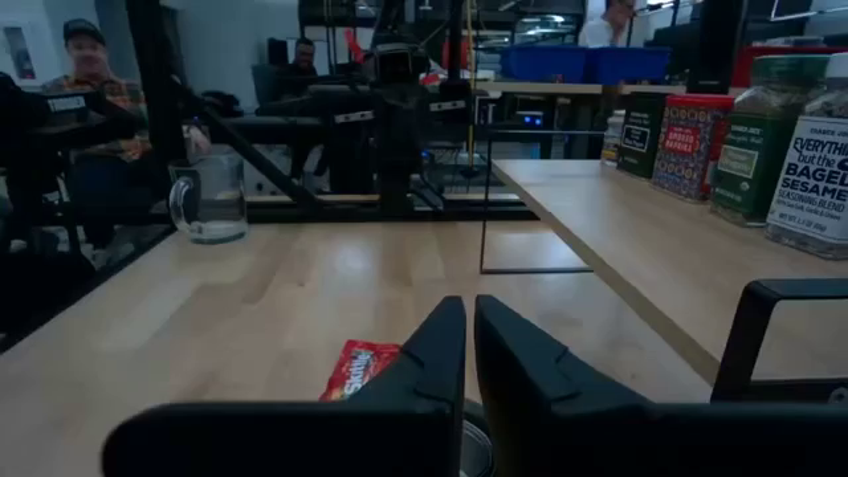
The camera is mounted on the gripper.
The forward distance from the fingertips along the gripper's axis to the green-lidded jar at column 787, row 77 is eighteen centimetres.
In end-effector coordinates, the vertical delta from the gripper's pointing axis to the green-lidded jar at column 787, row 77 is six centimetres up.
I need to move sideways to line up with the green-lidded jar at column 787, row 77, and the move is twenty-one centimetres to the right.
